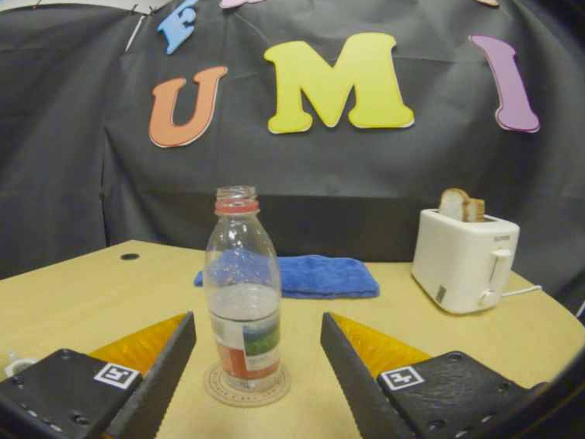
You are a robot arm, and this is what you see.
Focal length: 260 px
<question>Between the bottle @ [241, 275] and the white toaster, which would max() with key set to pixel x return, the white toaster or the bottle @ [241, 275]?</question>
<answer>The white toaster.</answer>
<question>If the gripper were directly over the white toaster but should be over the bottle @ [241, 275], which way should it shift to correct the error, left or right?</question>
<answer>Left.</answer>
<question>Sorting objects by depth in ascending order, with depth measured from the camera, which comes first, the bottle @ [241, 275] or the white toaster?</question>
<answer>The bottle.</answer>
